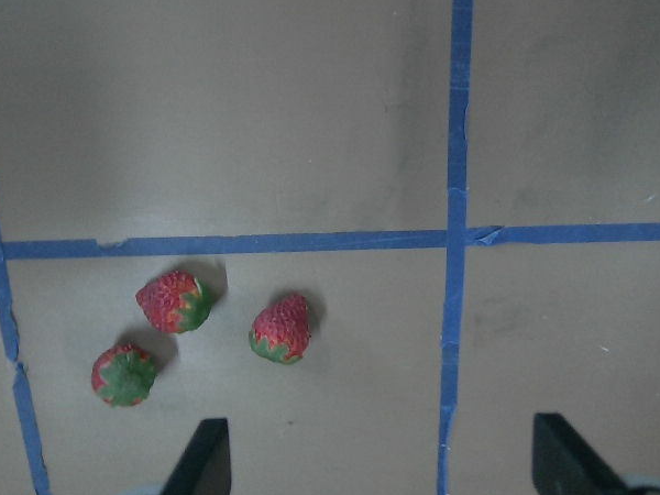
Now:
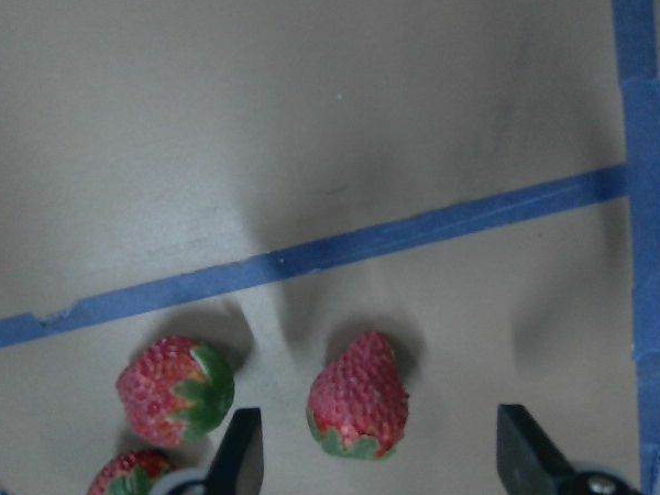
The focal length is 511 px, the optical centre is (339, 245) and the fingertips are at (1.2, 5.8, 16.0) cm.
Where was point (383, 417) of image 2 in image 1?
[294, 336]
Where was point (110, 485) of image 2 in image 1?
[115, 356]
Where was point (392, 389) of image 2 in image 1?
[302, 324]
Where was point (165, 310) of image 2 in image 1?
[179, 256]
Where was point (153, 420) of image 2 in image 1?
[164, 311]
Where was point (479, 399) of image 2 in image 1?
[350, 352]
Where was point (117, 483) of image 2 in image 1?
[120, 356]
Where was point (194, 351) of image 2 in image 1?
[196, 279]
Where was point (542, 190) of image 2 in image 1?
[403, 234]
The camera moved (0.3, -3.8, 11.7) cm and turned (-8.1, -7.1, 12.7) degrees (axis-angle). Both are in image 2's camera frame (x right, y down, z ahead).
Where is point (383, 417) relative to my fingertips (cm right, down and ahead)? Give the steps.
Same point in image 1: (294, 336)
Lens distortion: small
Without the rotation = (294, 336) rotated by (8.1, 7.1, -12.7) degrees = (370, 264)
Disparity in y = 264 − 417 = -153 px
Pixels from centre = 264 − 245 = 19 px
Depth = (focal length × move down − pixels from centre × move ahead) ÷ disparity = (511 × (-3.8) − 19 × 11.7) ÷ (-153) = (-1941.8 − 222.3) ÷ (-153) = -2164.1 ÷ (-153) = 14.1 cm
Right of the camera = (x − centre x) × depth ÷ focal length = (383 − 339) × 14.1 ÷ 511 = 1.2 cm
Down from the camera = (y − centre y) × depth ÷ focal length = (417 − 245) × 14.1 ÷ 511 = 4.7 cm
Offset = (right, down, depth) − fingertips = (1.2, 4.7, 14.1) − (1.2, 5.8, 16.0) = (0.0, -1.1, -1.9) cm
Between the fingers? maybe
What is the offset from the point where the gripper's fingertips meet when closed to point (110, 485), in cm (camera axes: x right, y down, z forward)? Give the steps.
Same point in image 1: (115, 356)
Lens distortion: small
Without the rotation = (115, 356) rotated by (8.1, 7.1, -12.7) degrees = (211, 316)
Disparity in y = 316 − 485 = -169 px
Pixels from centre = 316 − 245 = 71 px
Depth = (focal length × move down − pixels from centre × move ahead) ÷ disparity = (511 × (-3.8) − 71 × 11.7) ÷ (-169) = (-1941.8 − 830.7) ÷ (-169) = -2772.5 ÷ (-169) = 16.4 cm
Right of the camera = (x − centre x) × depth ÷ focal length = (110 − 339) × 16.4 ÷ 511 = -7.3 cm
Down from the camera = (y − centre y) × depth ÷ focal length = (485 − 245) × 16.4 ÷ 511 = 7.7 cm
Offset = (right, down, depth) − fingertips = (-7.3, 7.7, 16.4) − (1.2, 5.8, 16.0) = (-8.5, 1.9, 0.4) cm
Between the fingers? no
